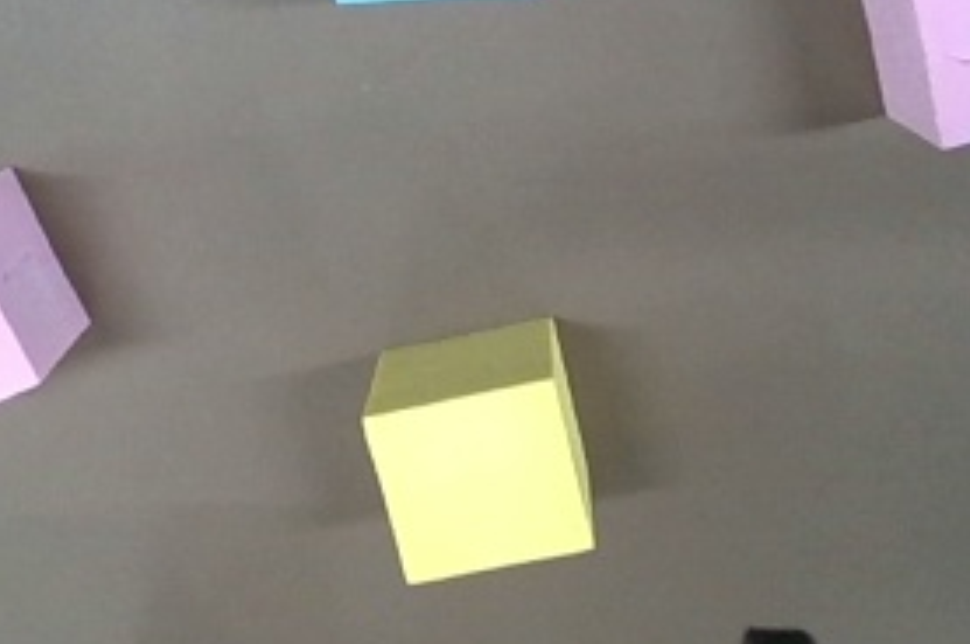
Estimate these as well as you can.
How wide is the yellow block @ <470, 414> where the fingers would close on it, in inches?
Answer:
2.5 in
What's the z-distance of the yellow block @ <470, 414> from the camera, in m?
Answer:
0.424 m
